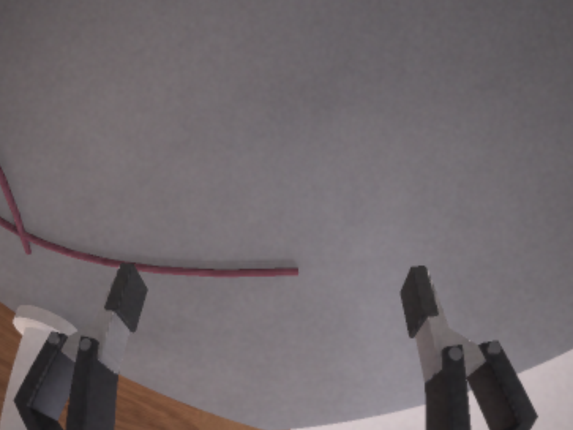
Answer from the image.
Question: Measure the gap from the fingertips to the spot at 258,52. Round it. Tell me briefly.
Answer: About 10 cm.

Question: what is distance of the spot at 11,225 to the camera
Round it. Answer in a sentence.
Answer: It's about 19 cm away.

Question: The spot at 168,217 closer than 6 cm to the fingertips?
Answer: no

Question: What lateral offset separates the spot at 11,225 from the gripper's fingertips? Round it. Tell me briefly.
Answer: Just about 22 cm left.

